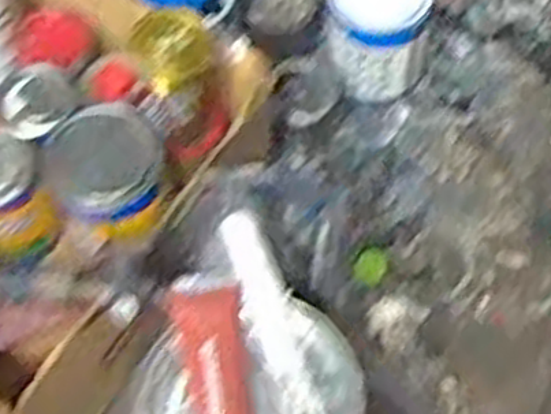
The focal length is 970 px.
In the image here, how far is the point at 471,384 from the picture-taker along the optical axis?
895mm

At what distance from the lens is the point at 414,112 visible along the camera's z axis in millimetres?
1029

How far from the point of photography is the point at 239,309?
70.3 cm

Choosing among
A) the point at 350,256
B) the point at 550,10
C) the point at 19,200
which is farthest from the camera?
the point at 550,10

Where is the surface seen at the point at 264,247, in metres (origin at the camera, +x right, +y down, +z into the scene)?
(-0.008, 0.030, 0.731)

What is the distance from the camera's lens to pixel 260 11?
3.356 ft

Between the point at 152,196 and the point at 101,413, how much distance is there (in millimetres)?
205

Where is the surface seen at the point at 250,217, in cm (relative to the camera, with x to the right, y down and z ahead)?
(-1.9, 0.8, 74.3)

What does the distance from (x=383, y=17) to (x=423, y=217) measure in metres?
0.205

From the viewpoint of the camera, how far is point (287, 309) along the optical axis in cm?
70.7

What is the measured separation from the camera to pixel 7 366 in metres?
0.905

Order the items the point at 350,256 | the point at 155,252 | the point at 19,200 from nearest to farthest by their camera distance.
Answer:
the point at 155,252 < the point at 19,200 < the point at 350,256

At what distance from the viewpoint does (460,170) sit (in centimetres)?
99.9

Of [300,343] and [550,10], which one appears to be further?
[550,10]

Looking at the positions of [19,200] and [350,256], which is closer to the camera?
[19,200]

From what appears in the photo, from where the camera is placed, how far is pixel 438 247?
96.1 cm

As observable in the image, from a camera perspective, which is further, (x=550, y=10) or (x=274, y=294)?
(x=550, y=10)

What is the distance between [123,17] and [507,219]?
43.5cm

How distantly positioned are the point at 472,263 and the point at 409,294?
0.072 m

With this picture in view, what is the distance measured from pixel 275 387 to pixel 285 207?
12.92 inches

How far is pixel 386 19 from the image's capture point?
92.9cm

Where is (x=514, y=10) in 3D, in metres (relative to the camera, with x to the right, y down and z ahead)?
(0.273, -0.224, 1.091)

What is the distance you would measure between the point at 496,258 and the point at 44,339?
437 mm
